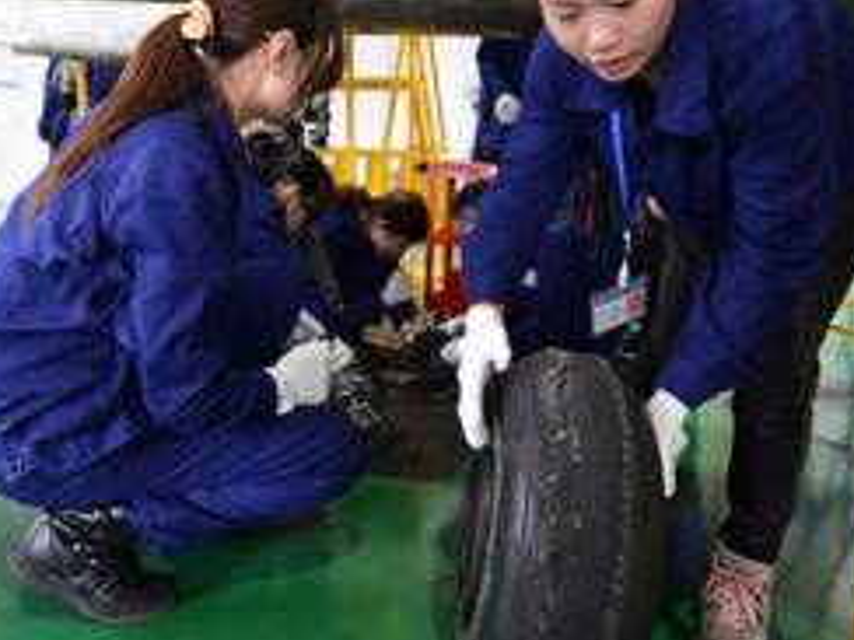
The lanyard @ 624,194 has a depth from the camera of 1.34 m.
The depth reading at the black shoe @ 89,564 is 1.37 m.
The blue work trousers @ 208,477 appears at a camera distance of 1.39 m.
